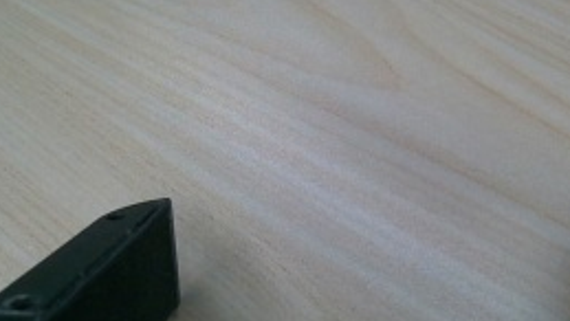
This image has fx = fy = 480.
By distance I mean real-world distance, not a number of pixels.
point-to-point distance the spot at (227, 91)–the spot at (254, 278): 51 millimetres.
range to the spot at (254, 278): 103 millimetres.
the spot at (115, 196) depth (from camera): 117 millimetres.
the spot at (518, 14) distance from lens: 133 millimetres.
depth of the spot at (227, 91): 129 millimetres.
the spot at (417, 67) camera distance: 127 millimetres.
the spot at (196, 256) range from camera: 107 millimetres.
straight-line distance the spot at (518, 14) to the spot at (417, 67): 37 millimetres.
